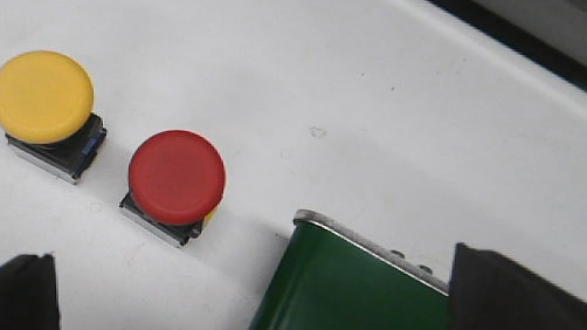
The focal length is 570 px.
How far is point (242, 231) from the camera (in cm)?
29.4
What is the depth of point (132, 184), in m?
0.219
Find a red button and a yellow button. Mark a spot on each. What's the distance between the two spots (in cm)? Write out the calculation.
Red button: pixel (175, 171), depth: about 22.3 cm
Yellow button: pixel (40, 90), depth: about 22.1 cm
Gap in the image plane: about 6.0 cm
Depth gap = 22.3 - 22.1 = 0.2 cm
Distance = sqrt(gap in the image plane^2 + depth gap^2) = sqrt(6.0^2 + 0.2^2) = 6.0 cm
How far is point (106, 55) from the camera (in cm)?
30.7
